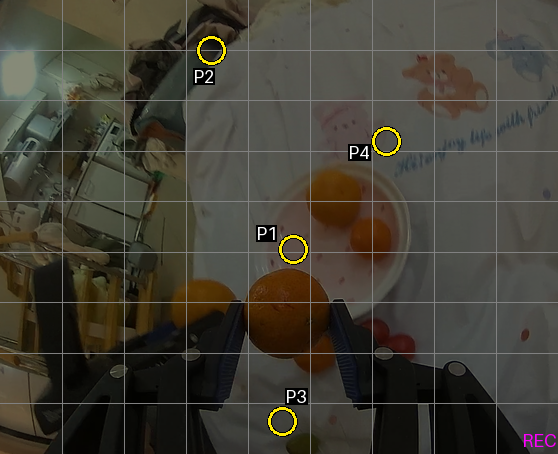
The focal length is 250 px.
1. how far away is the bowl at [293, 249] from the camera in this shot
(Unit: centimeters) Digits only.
32.5
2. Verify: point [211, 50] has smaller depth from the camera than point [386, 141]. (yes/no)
No.
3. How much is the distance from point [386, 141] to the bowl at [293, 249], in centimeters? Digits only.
18.3
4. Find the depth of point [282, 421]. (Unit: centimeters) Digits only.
22.2
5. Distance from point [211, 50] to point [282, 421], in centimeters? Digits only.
105.4
